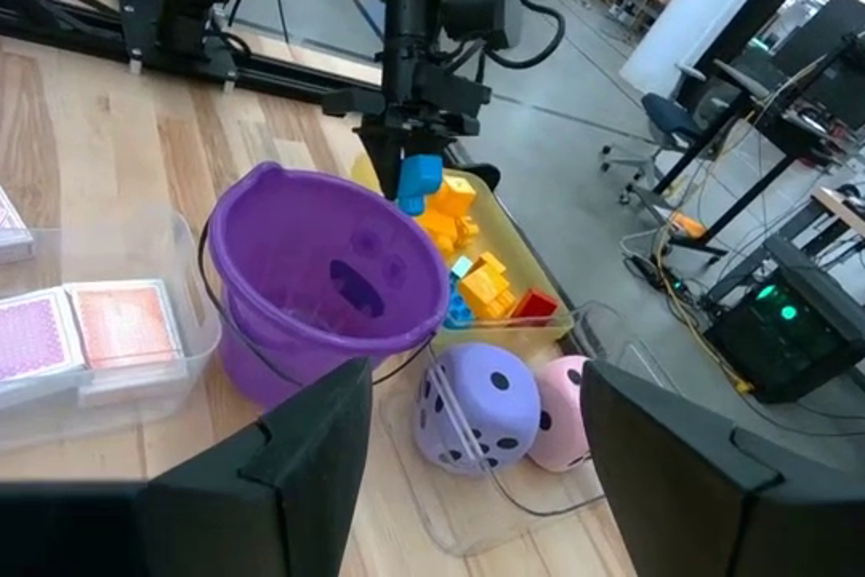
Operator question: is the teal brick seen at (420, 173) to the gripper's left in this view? yes
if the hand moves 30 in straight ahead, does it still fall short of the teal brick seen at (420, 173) no
